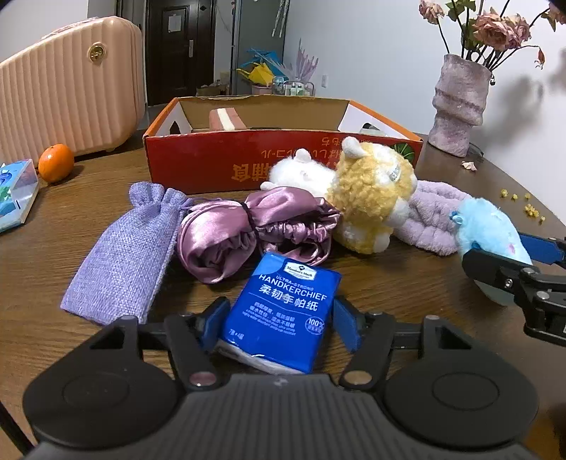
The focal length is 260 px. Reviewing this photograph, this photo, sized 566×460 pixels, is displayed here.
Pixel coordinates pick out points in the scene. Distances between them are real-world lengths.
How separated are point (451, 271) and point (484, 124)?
0.685 meters

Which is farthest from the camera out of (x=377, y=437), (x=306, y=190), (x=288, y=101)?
(x=288, y=101)

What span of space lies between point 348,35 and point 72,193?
64.13 inches

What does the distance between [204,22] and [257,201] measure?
185.92 inches

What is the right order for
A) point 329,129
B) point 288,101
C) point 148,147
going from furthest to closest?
1. point 329,129
2. point 288,101
3. point 148,147

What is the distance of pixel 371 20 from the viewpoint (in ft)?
3.163

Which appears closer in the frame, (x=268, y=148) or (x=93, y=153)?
(x=268, y=148)

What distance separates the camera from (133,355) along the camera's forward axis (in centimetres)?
6.6

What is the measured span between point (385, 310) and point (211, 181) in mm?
208

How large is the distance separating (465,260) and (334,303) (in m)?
0.088

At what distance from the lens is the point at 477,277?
0.421 feet

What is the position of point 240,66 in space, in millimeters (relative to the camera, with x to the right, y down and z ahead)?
(-439, -1795, 2351)

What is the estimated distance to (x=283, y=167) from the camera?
8.80 inches

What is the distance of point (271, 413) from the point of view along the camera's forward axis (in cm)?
4.8

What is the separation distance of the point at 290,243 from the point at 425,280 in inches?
4.85

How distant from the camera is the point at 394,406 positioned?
0.154 ft

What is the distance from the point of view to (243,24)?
208.5 centimetres

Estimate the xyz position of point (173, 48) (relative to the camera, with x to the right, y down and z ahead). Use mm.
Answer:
(-1779, -3117, 3279)

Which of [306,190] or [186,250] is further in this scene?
[306,190]

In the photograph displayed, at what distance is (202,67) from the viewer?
3666 mm

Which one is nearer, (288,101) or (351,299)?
(351,299)

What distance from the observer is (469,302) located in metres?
0.186

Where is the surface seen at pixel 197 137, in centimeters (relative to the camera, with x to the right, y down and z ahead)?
(-8.1, -9.5, 23.1)
